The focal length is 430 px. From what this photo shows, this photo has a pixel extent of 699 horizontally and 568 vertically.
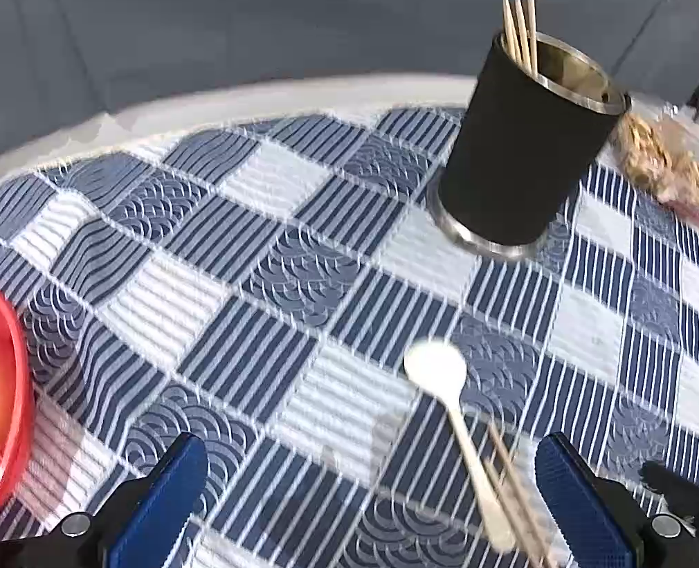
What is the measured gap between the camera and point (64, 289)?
0.28m

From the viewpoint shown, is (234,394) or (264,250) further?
(264,250)

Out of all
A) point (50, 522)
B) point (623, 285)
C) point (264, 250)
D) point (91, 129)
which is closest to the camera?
point (50, 522)

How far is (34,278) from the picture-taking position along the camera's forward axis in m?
0.28

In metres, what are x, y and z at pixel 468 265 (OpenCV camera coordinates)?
(0.096, -0.016, 0.337)

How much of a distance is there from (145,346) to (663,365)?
0.43m

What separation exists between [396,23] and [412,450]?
1.385ft

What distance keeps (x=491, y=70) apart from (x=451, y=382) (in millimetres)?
210

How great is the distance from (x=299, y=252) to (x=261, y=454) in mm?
151

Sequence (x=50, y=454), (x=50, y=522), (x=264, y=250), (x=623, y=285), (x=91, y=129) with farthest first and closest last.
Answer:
(x=91, y=129) → (x=623, y=285) → (x=264, y=250) → (x=50, y=454) → (x=50, y=522)

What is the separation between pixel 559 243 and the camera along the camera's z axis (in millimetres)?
363

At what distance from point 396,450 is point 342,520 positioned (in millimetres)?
56

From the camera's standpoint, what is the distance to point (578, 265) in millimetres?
352

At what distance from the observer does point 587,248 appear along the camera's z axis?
14.54 inches

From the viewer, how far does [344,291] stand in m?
0.31

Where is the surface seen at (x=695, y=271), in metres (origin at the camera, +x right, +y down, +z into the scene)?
(0.405, -0.025, 0.381)

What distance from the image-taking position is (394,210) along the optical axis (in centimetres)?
35.9

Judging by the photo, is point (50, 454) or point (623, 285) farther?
point (623, 285)

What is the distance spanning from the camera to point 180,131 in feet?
1.28

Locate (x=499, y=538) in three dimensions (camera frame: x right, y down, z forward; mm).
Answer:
(94, 159, 221)

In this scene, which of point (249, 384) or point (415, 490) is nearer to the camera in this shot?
point (415, 490)

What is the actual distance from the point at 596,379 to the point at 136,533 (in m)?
0.33

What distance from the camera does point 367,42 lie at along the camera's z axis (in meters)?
0.42
